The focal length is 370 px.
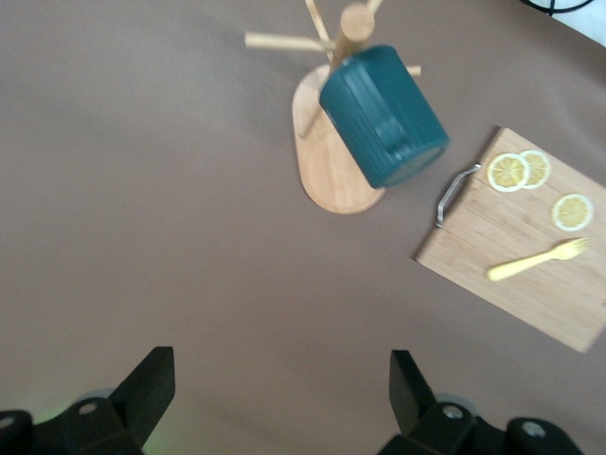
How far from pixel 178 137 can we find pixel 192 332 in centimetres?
32.3

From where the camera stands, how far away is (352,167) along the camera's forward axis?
0.559m

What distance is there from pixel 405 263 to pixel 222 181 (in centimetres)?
32.3

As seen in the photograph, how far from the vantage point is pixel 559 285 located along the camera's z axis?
0.589 metres

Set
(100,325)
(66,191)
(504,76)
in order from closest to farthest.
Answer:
1. (504,76)
2. (66,191)
3. (100,325)

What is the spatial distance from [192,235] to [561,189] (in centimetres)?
57.9

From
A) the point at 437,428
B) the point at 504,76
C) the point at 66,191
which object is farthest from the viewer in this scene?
the point at 66,191

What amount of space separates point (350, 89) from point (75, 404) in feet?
0.874

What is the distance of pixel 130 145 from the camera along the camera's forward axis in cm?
56.5

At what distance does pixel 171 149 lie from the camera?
56.6 cm

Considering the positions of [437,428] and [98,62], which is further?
[98,62]

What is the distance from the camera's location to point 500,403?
650 millimetres

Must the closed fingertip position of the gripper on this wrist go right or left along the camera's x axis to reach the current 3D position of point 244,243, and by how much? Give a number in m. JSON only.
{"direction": "left", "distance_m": 0.089}

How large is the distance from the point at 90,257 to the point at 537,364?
0.783 m

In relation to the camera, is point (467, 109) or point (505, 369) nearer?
point (467, 109)

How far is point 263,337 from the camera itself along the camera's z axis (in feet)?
2.064

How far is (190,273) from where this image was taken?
60.7 centimetres

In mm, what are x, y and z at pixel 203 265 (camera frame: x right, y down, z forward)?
(-169, 56, 604)

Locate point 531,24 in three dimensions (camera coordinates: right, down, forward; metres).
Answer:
(0.324, -0.297, 0.522)

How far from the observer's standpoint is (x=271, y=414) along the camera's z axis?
0.661 meters

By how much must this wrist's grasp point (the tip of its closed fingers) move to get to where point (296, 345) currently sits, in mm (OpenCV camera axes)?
(-5, 134, 467)

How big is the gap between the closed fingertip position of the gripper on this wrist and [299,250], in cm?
43.3

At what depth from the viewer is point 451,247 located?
576 millimetres

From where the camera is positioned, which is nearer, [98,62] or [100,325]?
[98,62]

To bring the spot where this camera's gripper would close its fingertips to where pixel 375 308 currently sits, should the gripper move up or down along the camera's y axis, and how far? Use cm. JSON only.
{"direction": "down", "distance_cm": 6.7}

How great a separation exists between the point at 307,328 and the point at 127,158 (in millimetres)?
399

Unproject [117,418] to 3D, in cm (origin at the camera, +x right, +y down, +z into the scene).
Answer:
(-5.2, 5.2, 10.1)
